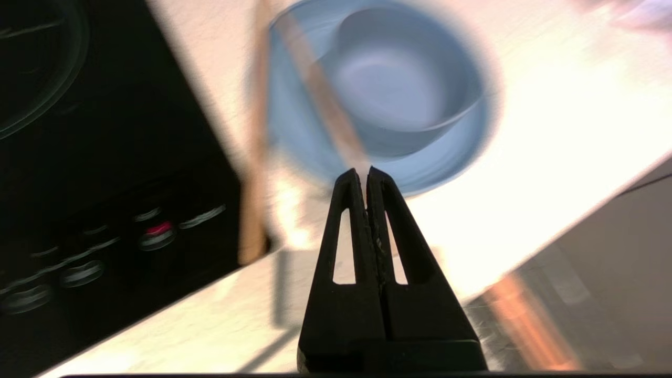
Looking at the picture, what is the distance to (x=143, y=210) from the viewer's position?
0.237m

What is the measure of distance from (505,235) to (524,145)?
79mm

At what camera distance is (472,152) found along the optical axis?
249mm

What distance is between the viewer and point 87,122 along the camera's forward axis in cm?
25.7

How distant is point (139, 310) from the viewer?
21.5 cm

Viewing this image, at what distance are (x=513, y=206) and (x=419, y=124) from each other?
3.63 inches

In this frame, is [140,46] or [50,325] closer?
[50,325]

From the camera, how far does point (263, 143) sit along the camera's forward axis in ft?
0.875

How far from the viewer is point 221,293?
0.225 m

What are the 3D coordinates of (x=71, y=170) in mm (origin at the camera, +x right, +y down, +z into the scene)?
(-186, -16, 241)

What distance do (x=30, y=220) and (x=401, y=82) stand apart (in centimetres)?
28.3

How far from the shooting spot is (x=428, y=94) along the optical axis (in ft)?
0.890

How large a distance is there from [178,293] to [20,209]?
12.1 cm

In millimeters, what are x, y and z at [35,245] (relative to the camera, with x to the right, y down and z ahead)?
(-193, 34, 220)

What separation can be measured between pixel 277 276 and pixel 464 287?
0.414 feet

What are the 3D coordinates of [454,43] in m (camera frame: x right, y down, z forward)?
(0.096, -0.118, 0.267)

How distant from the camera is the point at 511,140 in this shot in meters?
0.267

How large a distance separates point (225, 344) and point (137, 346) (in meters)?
0.052

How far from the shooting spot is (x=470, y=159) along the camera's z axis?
247mm
